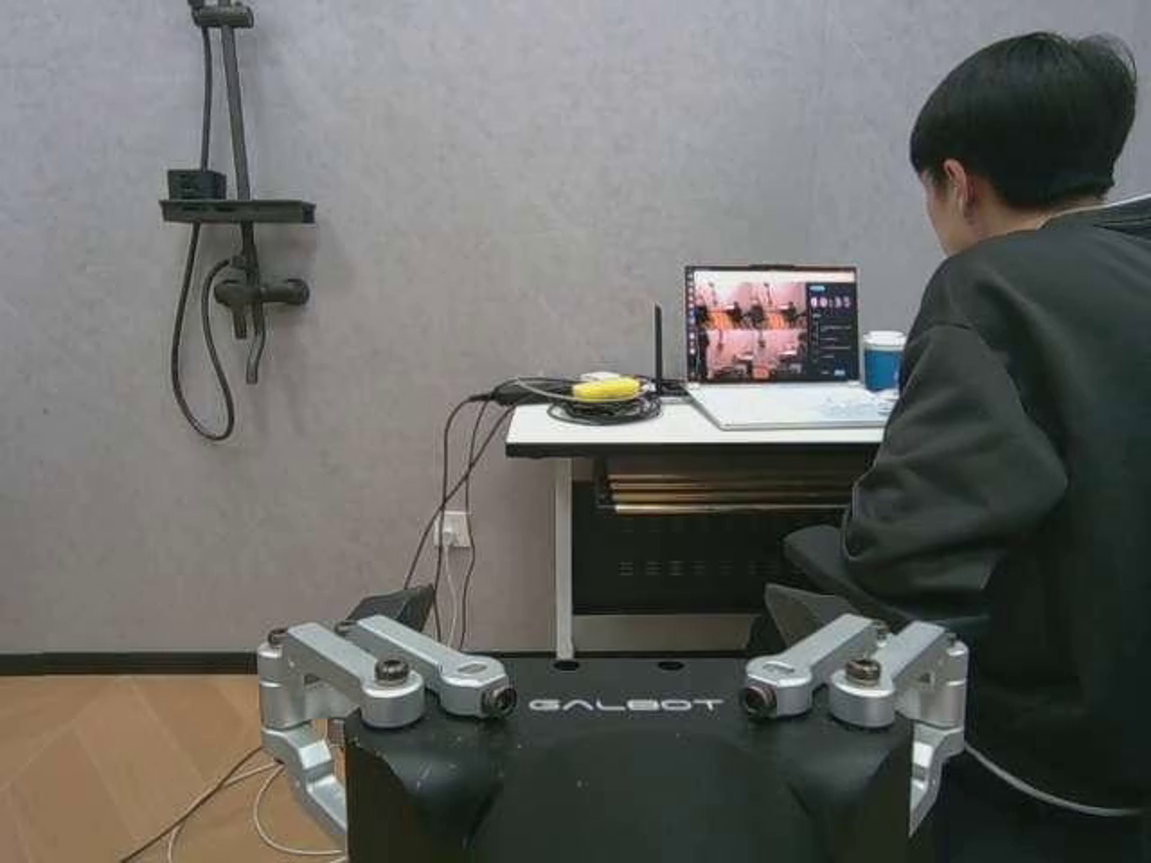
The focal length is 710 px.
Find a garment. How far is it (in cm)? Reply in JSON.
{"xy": [1000, 511], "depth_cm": 58.6}
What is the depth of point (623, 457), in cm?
106.7
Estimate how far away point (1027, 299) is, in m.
0.625
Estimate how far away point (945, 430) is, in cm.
61.6
